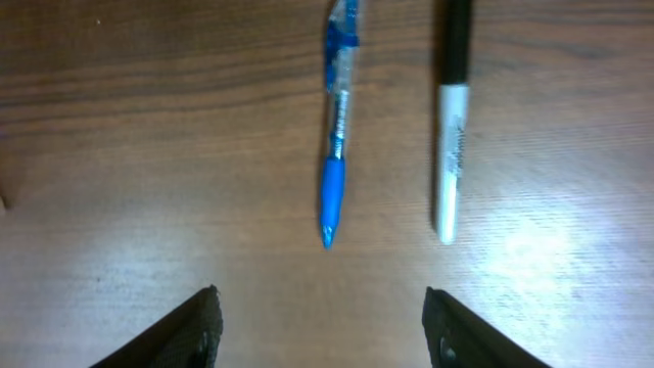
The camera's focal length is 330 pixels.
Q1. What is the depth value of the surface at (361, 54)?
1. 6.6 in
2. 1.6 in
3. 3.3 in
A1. 1

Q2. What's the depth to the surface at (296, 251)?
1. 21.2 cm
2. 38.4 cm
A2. 1

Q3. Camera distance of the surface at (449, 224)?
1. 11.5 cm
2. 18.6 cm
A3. 2

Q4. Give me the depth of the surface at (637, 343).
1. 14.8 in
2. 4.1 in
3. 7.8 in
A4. 3

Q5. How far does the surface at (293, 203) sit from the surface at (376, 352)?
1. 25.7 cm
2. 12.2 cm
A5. 2

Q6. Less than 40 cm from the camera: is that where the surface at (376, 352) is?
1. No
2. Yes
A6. 2

